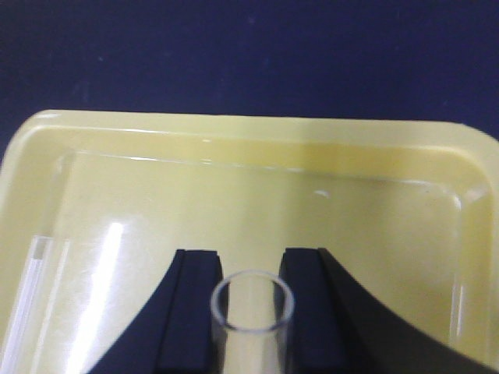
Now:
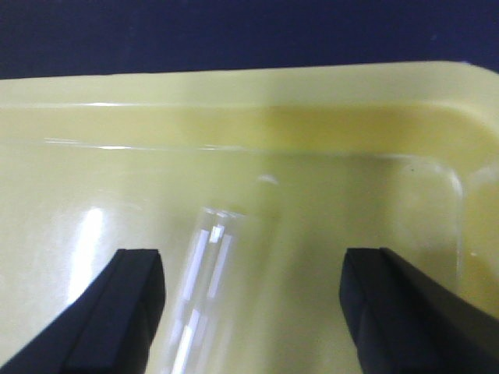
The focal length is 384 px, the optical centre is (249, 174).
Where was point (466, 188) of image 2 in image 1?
[463, 205]
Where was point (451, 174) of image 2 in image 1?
[454, 195]
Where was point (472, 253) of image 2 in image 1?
[466, 249]
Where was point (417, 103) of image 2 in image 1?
[430, 147]
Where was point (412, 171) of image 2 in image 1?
[427, 192]
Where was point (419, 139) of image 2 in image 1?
[431, 170]
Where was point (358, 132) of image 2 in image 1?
[390, 164]
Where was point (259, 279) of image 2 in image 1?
hidden
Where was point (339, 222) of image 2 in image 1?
[374, 226]
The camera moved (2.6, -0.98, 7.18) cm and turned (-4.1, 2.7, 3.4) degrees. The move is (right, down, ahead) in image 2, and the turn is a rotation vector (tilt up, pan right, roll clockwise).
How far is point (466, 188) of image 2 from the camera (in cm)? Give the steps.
In image 1: (463, 205)
Lens distortion: small
Without the rotation = (463, 205) rotated by (4.1, -2.7, -3.4) degrees = (440, 165)
Shift in x = 440 - 466 = -26 px
Pixels from centre = 440 - 249 = 191 px
Depth = (focal length * move right - pixels from centre * move ahead) / shift = (384 * 2.6 - 191 * 7.18) / (-26) = (998.4 - 1371.38) / (-26) = -372.98 / (-26) = 14.3 cm
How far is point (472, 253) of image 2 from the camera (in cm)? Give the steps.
In image 1: (466, 249)
Lens distortion: small
Without the rotation = (466, 249) rotated by (4.1, -2.7, -3.4) degrees = (444, 207)
Shift in y = 207 - 253 = -46 px
Pixels from centre = 207 - 174 = 33 px
Depth = (focal length * move down - pixels from centre * move ahead) / shift = (384 * (-0.98) - 33 * 7.18) / (-46) = (-376.32 - 236.94) / (-46) = -613.26 / (-46) = 13.3 cm
